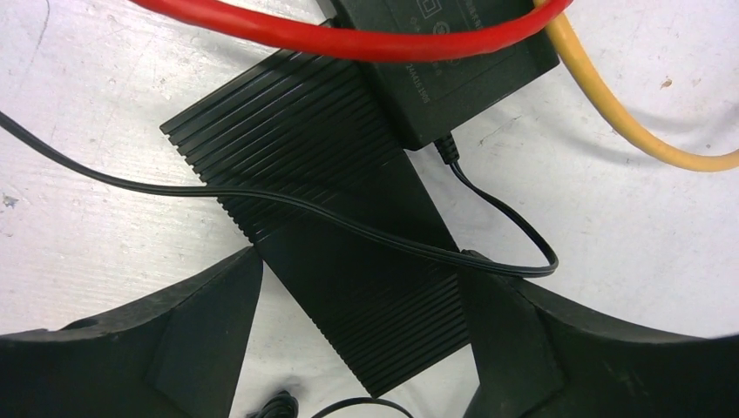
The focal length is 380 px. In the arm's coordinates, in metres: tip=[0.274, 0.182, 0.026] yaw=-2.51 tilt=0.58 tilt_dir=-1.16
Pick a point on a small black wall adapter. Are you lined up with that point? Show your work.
Small black wall adapter: at (435, 95)
Going straight down, the gripper lands at: (358, 254)
Gap right in the image ≈ 0.023 m
Gap up in the image ≈ 0.061 m
Image right, in the arm's axes = (cos(yaw), sin(yaw)) = (cos(-2.51), sin(-2.51)) = (-0.807, -0.590)
Image up, in the arm's axes = (-sin(yaw), cos(yaw)) = (0.590, -0.807)
Move = gap right × image right + gap up × image up = 0.023 × (-0.807, -0.590) + 0.061 × (0.590, -0.807) = (0.017, -0.063) m
Target = tip + move = (0.274, 0.182) + (0.017, -0.063) = (0.291, 0.119) m
Distance to move = √(0.017² + (-0.063)²) = 0.065 m
Lined up (within 0.02 m)? 0.065 ≥ 0.02, so no
